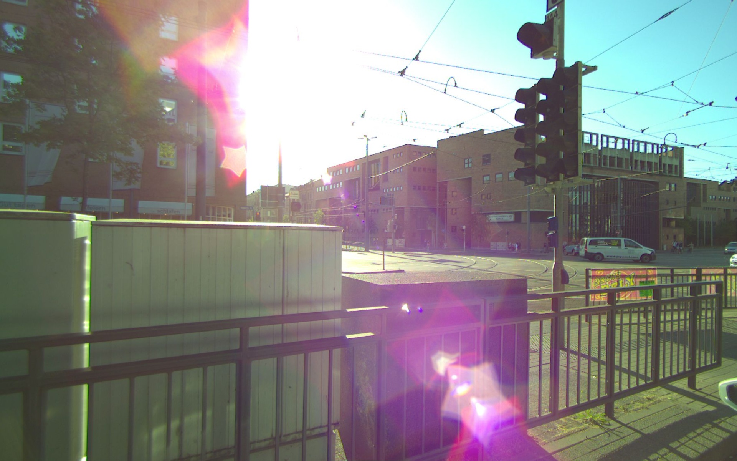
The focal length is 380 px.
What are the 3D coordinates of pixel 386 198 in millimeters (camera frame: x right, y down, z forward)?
(1808, -4014, 45216)

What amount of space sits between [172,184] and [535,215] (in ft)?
198

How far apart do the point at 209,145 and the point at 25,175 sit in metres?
8.51

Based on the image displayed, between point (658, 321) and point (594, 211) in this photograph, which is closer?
point (658, 321)

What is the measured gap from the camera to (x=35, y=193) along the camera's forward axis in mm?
21894

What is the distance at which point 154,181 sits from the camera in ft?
81.8

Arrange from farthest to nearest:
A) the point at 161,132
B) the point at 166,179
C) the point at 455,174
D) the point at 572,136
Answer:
the point at 455,174 → the point at 166,179 → the point at 161,132 → the point at 572,136

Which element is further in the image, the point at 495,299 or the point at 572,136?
the point at 495,299

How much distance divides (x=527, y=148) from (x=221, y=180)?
25.2m

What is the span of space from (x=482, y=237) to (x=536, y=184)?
5961cm

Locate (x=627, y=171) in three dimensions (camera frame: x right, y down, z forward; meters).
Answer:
(47.92, -11.19, 70.79)

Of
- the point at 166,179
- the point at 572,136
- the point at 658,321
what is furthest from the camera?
the point at 166,179

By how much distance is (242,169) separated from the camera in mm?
27555

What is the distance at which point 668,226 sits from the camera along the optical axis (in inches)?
2973

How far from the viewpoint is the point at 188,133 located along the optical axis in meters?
13.1

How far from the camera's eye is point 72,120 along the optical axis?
36.9 feet

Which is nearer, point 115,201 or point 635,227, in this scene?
point 115,201

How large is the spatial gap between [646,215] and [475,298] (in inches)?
3037

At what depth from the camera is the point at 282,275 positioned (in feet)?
47.2

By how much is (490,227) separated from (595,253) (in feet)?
125

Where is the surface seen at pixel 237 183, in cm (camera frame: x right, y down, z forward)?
(-970, -350, 2738)

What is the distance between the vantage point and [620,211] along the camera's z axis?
57908mm

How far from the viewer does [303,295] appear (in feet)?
33.0
